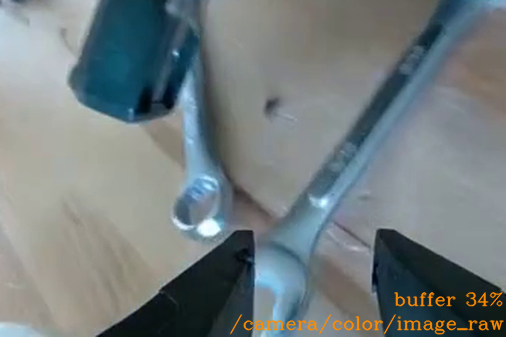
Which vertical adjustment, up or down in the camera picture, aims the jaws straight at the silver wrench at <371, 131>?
up
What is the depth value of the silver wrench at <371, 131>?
0.151 meters
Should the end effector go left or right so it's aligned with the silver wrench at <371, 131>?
right
